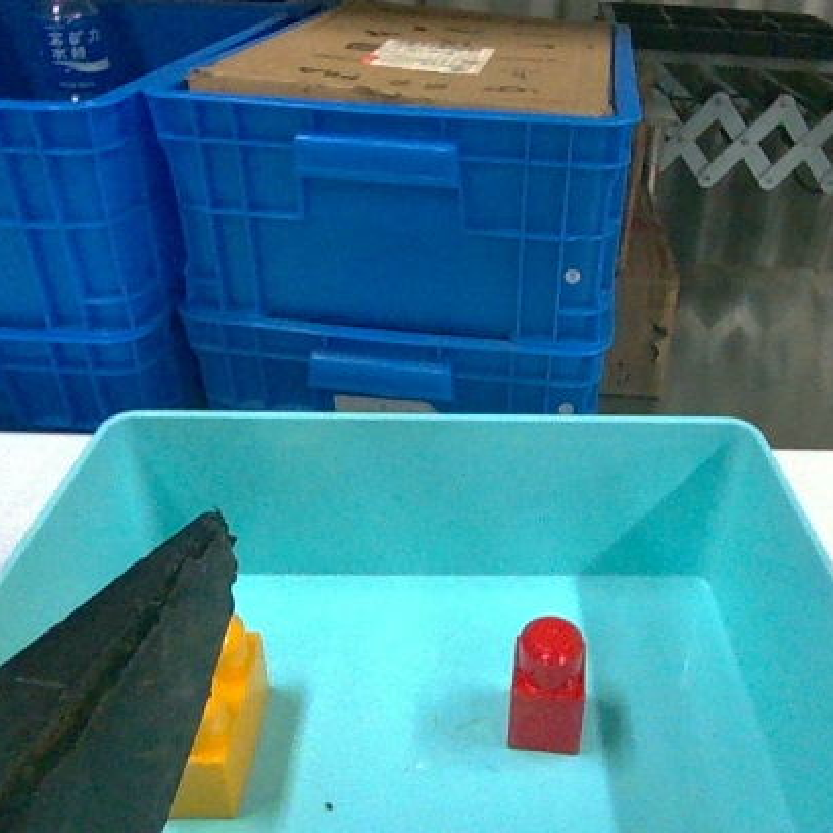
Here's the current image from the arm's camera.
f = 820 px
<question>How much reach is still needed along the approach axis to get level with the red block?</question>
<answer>roughly 0.149 m</answer>
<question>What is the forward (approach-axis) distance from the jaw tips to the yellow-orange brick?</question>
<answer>roughly 0.119 m</answer>
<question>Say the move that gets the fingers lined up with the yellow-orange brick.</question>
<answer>left by 0.114 m, down by 0.207 m</answer>
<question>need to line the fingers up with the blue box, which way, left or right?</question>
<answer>left</answer>
